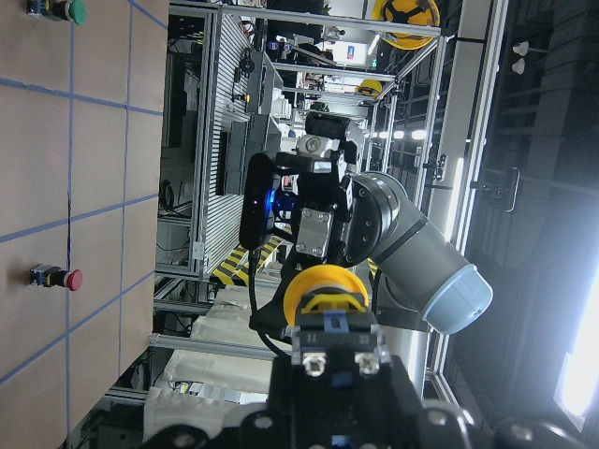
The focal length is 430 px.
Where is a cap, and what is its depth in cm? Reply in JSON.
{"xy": [462, 298], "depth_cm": 43.4}
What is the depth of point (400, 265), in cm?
44.2
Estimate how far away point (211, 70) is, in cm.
179.7
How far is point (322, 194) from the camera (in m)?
0.28
